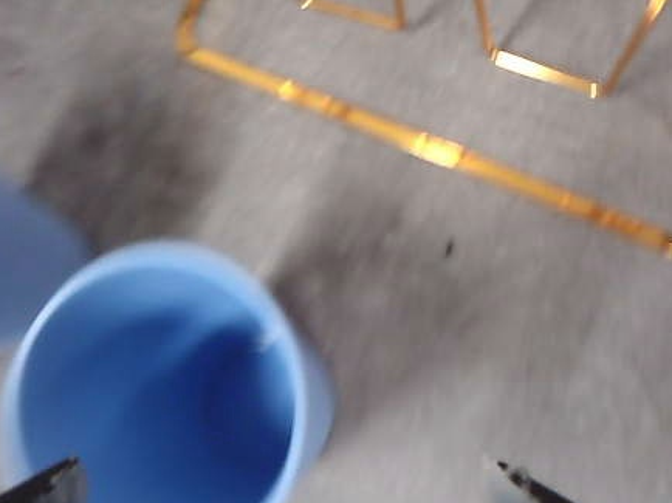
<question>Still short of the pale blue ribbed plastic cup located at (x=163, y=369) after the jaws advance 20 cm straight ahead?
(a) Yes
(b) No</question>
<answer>(b) No</answer>
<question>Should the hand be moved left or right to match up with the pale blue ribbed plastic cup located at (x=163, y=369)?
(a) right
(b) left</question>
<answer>(b) left</answer>
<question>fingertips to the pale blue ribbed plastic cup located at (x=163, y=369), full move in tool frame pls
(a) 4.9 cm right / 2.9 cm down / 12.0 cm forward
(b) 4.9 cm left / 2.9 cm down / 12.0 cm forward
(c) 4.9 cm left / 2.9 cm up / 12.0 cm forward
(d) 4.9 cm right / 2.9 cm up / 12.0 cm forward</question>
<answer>(b) 4.9 cm left / 2.9 cm down / 12.0 cm forward</answer>
